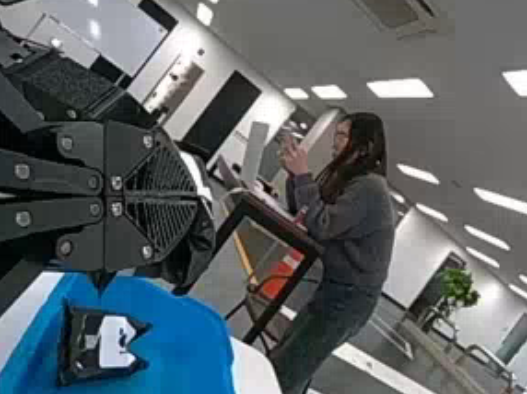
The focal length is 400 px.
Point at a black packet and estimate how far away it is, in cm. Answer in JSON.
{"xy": [98, 332], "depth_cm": 44.5}
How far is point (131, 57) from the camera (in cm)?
618.9
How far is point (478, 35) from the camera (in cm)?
283.6
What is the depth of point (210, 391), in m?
0.51
